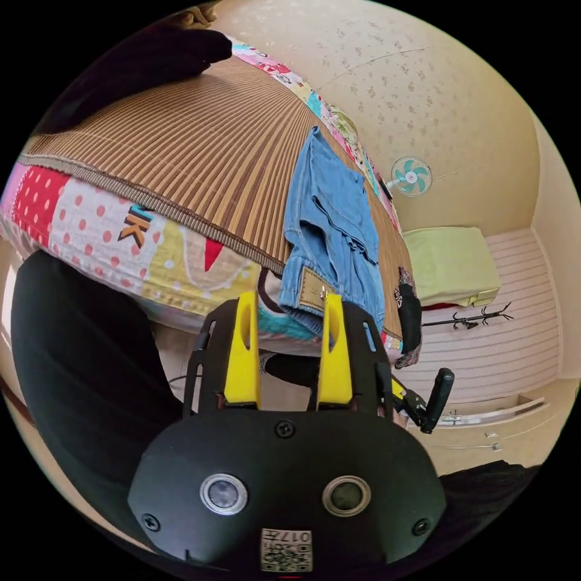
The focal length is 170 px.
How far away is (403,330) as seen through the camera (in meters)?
0.704

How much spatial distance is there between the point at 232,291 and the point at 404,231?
259.4cm

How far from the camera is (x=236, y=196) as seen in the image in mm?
169

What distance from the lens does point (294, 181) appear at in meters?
0.241

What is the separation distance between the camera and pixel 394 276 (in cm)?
71.7

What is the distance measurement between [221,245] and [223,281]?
0.116 ft

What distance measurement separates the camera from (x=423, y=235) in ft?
6.015

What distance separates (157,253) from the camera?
0.115 meters

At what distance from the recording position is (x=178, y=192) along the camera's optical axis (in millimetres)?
120

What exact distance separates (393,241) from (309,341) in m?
0.902

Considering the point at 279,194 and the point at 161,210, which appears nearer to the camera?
the point at 161,210

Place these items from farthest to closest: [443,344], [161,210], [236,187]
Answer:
[443,344] > [236,187] > [161,210]

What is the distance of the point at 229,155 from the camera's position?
0.168 metres

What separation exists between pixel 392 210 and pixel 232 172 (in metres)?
1.537

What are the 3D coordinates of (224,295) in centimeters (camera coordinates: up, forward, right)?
(0.2, 16.5, -7.1)

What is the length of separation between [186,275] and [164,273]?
0.77 inches

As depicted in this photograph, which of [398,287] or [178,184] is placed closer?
[178,184]

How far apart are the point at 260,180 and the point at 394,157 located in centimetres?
179.0

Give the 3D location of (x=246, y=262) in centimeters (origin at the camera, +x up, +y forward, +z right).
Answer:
(3.4, 16.8, -5.0)

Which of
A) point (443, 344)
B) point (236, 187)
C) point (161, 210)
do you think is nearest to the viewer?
point (161, 210)

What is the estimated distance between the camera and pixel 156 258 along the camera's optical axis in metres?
0.115

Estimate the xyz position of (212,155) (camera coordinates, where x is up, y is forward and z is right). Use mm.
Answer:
(170, 150, -100)

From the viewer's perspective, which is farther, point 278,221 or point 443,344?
point 443,344
